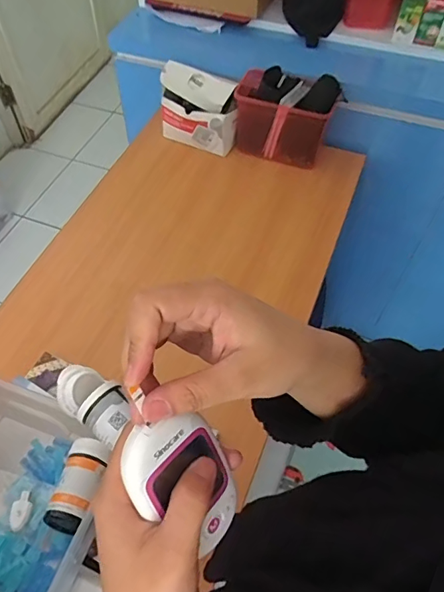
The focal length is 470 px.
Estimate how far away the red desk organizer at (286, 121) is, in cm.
95.2
